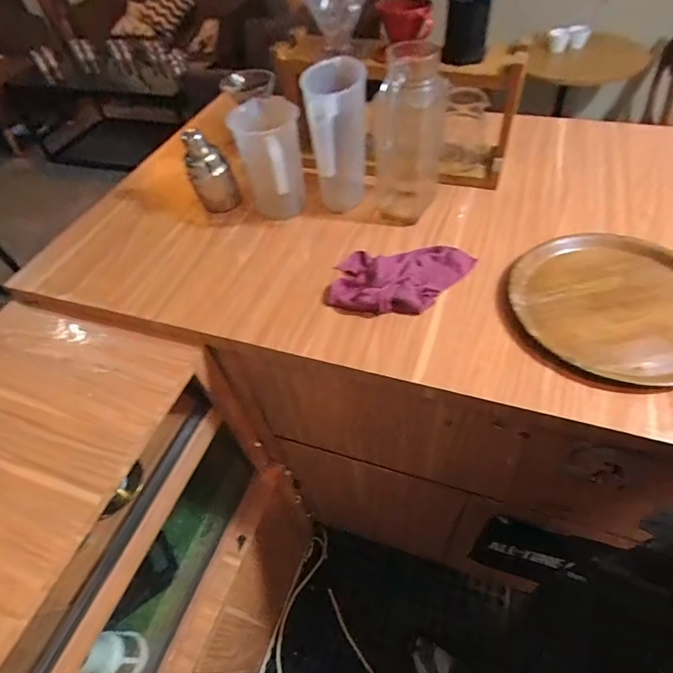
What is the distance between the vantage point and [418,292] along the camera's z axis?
2.102 ft

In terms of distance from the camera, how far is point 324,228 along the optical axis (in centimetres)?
76.8

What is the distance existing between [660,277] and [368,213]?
19.74 inches

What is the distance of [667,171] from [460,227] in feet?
1.435

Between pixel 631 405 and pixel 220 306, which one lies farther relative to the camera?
pixel 220 306

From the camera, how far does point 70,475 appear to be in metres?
0.561

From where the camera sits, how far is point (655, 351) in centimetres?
55.8

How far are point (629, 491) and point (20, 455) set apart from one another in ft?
2.844

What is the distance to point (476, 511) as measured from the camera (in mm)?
995

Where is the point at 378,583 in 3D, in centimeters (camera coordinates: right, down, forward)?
(13.0, 76.1, 126.2)

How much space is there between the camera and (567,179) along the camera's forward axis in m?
0.954

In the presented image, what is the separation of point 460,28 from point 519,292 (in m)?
0.425

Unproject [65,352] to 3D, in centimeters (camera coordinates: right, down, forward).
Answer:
(-43.2, 2.8, 69.7)

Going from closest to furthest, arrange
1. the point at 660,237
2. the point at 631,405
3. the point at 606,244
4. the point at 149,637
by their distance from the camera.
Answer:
the point at 631,405 < the point at 606,244 < the point at 149,637 < the point at 660,237

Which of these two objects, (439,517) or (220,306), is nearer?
(220,306)

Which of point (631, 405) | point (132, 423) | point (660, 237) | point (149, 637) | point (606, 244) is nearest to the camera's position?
point (631, 405)

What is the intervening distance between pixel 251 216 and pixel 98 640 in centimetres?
80.9

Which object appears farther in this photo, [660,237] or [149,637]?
[660,237]

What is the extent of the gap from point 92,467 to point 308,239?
481 mm

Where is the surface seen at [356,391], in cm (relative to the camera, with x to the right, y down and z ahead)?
(3.1, 8.3, 63.0)

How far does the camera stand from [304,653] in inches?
46.94

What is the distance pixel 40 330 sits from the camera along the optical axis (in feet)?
2.401

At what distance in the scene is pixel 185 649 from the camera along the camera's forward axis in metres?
0.793
